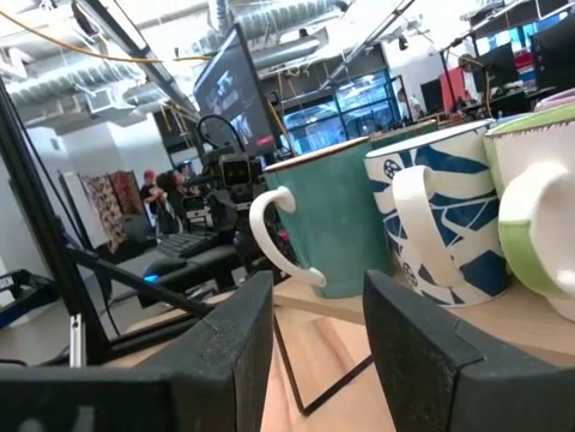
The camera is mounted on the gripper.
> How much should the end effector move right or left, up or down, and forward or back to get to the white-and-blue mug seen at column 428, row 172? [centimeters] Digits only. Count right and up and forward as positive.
+6.9, +0.4, +11.8
